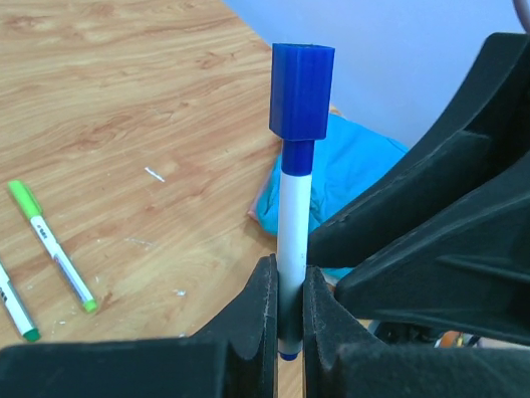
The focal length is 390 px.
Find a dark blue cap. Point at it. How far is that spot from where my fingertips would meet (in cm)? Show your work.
Where the fingertips would meet: pixel (292, 271), depth ≈ 14.9 cm
Dark blue cap: pixel (302, 67), depth ≈ 9.2 cm
Ahead = object depth - fingertip depth = 9.2 - 14.9 = -5.7 cm
Right of the fingertips ≈ 0.3 cm
Down from the fingertips ≈ -5.5 cm
Distance = √(ahead² + right² + down²) = √((-5.7)² + 0.3² + (-5.5)²) = 7.9 cm
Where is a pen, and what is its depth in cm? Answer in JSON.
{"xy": [21, 193], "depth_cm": 34.8}
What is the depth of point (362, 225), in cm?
14.7
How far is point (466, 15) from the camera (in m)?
0.58
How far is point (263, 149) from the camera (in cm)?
54.8
